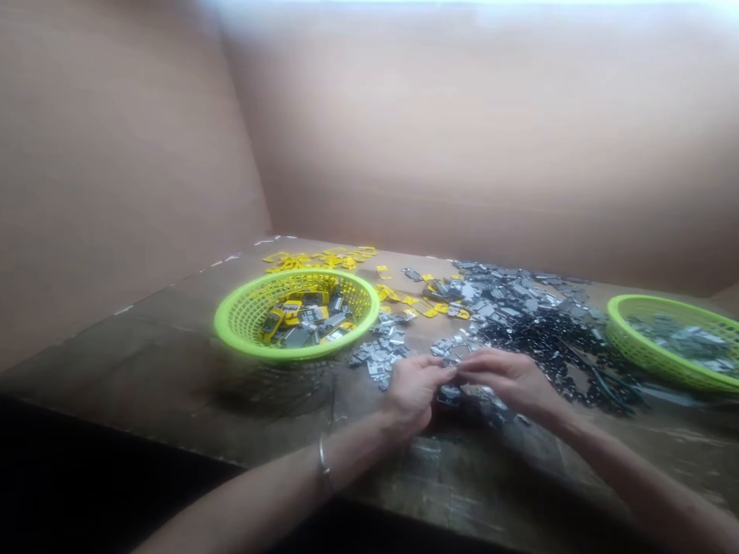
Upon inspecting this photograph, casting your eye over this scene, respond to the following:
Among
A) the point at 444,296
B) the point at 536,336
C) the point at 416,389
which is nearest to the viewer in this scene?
the point at 416,389

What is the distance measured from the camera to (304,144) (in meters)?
0.590

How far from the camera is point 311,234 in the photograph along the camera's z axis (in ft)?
2.432

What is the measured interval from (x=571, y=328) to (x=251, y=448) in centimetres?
53.4

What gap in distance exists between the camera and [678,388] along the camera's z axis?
13.09 inches

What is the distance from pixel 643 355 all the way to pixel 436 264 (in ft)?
1.424

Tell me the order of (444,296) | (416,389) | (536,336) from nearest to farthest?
1. (416,389)
2. (536,336)
3. (444,296)

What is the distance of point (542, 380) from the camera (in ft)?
0.738

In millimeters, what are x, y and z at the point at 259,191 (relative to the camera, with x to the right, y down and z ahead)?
(-287, -300, 662)

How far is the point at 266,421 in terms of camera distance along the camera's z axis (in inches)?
11.36

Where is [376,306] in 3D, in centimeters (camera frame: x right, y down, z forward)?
(1.3, 6.0, 36.5)

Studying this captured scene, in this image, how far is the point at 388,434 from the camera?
0.217m

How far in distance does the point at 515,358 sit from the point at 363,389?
19.8 cm

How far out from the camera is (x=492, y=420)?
283mm

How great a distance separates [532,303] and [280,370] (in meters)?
0.475

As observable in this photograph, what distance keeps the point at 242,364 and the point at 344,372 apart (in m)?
0.145

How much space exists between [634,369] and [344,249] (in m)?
0.673

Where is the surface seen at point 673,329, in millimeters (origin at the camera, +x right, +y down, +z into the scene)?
(565, 129, 401)

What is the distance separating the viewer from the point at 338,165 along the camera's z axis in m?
0.601

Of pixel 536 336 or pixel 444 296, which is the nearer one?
pixel 536 336

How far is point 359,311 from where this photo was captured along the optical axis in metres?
0.447

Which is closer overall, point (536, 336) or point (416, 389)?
point (416, 389)
